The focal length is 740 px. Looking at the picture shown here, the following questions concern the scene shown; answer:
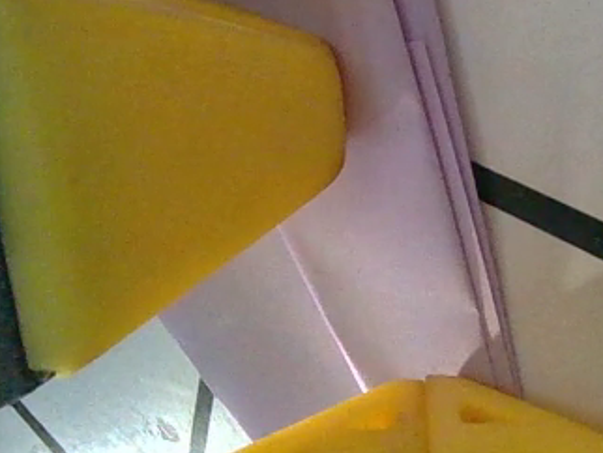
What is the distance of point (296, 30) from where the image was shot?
3.50 inches

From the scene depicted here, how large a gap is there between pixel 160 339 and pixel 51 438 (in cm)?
5.5

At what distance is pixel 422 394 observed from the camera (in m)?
0.09

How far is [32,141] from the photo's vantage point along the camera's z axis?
6.0cm

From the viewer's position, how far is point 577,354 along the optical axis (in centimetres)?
8.0

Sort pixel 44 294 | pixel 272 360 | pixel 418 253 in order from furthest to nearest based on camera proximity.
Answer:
pixel 272 360
pixel 418 253
pixel 44 294

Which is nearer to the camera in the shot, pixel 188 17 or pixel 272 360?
pixel 188 17

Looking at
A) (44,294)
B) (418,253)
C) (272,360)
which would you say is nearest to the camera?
(44,294)

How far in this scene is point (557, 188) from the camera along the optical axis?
7.7 cm

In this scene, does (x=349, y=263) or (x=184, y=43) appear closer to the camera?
(x=184, y=43)

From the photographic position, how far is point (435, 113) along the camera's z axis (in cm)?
8.6

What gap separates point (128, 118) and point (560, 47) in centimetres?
4.3

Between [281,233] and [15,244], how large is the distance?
51 millimetres

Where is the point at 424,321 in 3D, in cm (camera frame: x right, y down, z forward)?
(1.6, 1.2, 9.4)

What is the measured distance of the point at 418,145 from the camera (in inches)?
3.48

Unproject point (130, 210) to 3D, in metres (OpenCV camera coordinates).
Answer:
(-0.014, -0.002, 0.066)

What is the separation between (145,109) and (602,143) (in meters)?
0.04

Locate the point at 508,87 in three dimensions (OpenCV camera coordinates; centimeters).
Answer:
(2.3, -1.5, 7.9)

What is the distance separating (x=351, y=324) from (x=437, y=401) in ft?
0.07

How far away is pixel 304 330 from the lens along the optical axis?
11.1 centimetres

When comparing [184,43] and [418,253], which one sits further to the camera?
[418,253]

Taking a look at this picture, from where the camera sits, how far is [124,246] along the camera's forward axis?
0.07 metres
